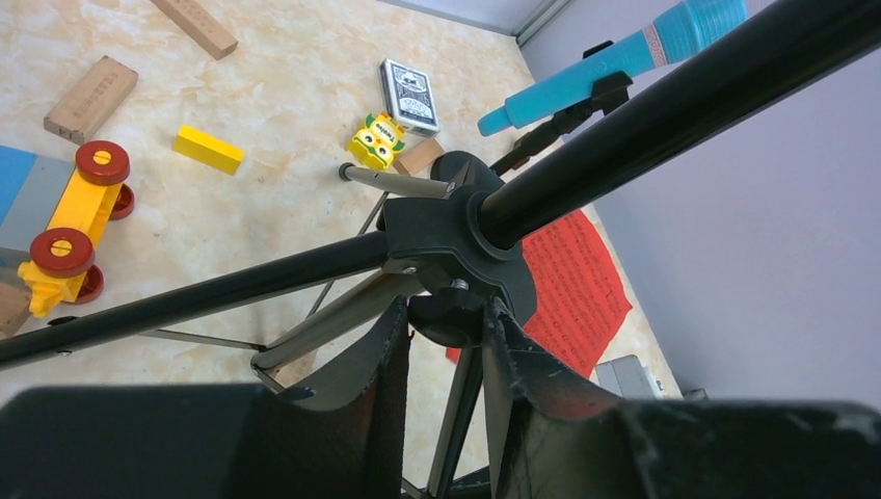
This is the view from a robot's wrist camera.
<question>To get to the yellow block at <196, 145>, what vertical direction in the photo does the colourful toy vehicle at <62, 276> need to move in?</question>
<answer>Up.</answer>
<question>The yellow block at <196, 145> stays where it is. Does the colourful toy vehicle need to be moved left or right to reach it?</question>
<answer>Right.</answer>
